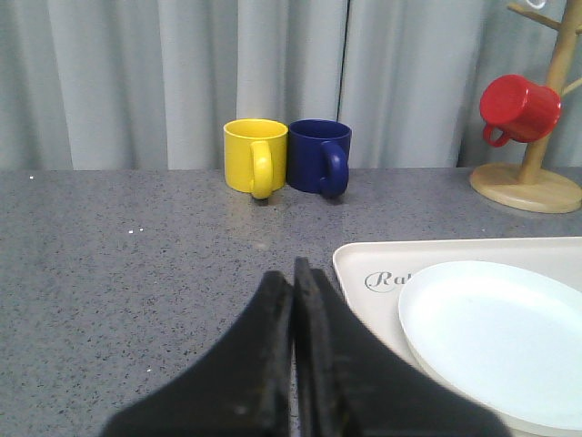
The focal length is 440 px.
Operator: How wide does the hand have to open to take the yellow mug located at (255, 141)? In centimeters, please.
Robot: 8.4 centimeters
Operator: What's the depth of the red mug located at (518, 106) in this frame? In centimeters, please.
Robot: 53.3 centimeters
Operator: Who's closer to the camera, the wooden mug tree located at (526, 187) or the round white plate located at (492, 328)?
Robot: The round white plate
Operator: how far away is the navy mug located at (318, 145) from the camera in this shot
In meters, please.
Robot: 0.581 meters
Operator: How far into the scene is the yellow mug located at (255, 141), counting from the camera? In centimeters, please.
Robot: 57.5 centimeters
